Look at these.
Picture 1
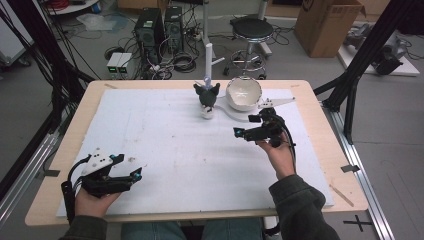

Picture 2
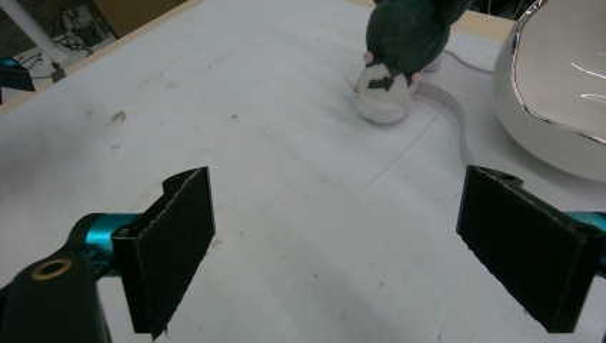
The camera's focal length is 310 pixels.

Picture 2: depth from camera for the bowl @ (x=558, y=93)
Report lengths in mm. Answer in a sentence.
From where the picture was taken, the bowl @ (x=558, y=93) is about 240 millimetres away.

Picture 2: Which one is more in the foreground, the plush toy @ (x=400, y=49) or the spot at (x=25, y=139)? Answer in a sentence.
Between the spot at (x=25, y=139) and the plush toy @ (x=400, y=49), the nearer to the camera turns out to be the plush toy @ (x=400, y=49).

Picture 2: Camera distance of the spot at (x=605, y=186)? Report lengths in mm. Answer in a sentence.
The camera sees the spot at (x=605, y=186) at a depth of 199 millimetres.

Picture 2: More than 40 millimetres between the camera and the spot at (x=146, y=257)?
Yes.

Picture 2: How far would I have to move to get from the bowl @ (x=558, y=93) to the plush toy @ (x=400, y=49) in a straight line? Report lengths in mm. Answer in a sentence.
Going straight from the bowl @ (x=558, y=93) to the plush toy @ (x=400, y=49) covers 130 millimetres.

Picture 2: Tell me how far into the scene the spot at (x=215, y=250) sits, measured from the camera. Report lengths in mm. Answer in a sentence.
The spot at (x=215, y=250) sits 236 millimetres from the camera.

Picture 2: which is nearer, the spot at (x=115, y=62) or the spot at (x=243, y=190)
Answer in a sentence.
Between the spot at (x=115, y=62) and the spot at (x=243, y=190), the one closer to the camera is the spot at (x=243, y=190).

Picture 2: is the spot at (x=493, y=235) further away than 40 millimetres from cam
Yes.

